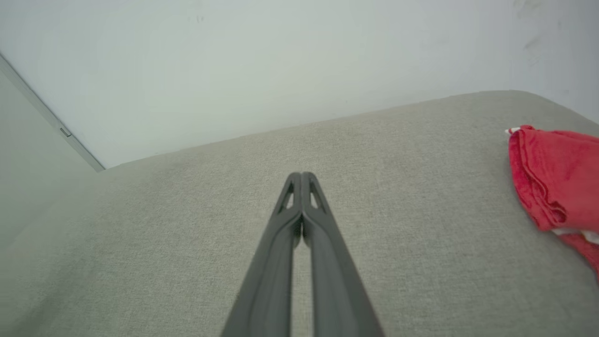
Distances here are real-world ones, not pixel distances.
Calculate the distance from the spot at pixel (x=246, y=141) to the spot at pixel (x=368, y=18). Round it. Don't use digits. thirty-nine centimetres
How much distance separates the camera from the garment at (x=554, y=180)? Round it. Don't use digits. twenty centimetres
Tell me: the spot at pixel (x=368, y=18) or the spot at pixel (x=190, y=245), which is nearer the camera? the spot at pixel (x=190, y=245)
Distance of the spot at pixel (x=246, y=141) from the lens? Round it. Don't use digits. fifty centimetres
Camera distance of the spot at pixel (x=390, y=289)? Round it. Don't use digits. twenty centimetres
How far does the camera sit from the spot at pixel (x=430, y=77)? Round it. Don't use digits. fifty-seven centimetres
So how far away from us is the spot at pixel (x=531, y=49) in this picture? Round it. Don't use digits. fifty-one centimetres
Estimate how far the garment at (x=554, y=180) lies from the spot at pixel (x=390, y=289) in the physical scene. Round it. Don't use digits. eighteen centimetres
